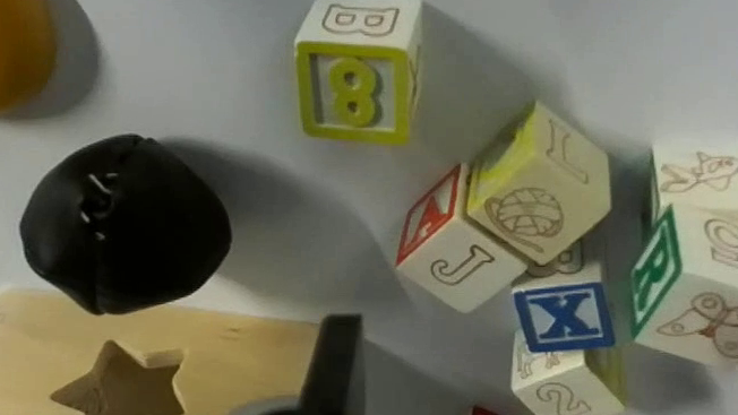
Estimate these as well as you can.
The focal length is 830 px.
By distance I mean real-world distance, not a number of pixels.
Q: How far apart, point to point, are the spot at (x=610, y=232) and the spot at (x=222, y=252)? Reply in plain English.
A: Straight-line distance, the spot at (x=610, y=232) to the spot at (x=222, y=252): 132 mm.
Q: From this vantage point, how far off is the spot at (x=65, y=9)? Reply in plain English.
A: Measured from the camera, the spot at (x=65, y=9) is 265 mm away.
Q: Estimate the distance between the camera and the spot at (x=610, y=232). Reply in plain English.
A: The spot at (x=610, y=232) has a depth from the camera of 275 mm.
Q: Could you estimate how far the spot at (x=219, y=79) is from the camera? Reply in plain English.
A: The spot at (x=219, y=79) has a depth from the camera of 270 mm.
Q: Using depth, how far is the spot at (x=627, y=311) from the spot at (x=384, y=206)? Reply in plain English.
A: Measured in 3D, the distance from the spot at (x=627, y=311) to the spot at (x=384, y=206) is 97 mm.
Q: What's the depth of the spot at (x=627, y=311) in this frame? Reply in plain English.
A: In this image, the depth of the spot at (x=627, y=311) is roughly 295 mm.
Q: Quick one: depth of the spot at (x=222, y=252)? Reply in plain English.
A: The spot at (x=222, y=252) is at a depth of 286 mm.
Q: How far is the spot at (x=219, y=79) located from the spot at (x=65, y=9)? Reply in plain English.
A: The 3D distance between the spot at (x=219, y=79) and the spot at (x=65, y=9) comes to 50 mm.
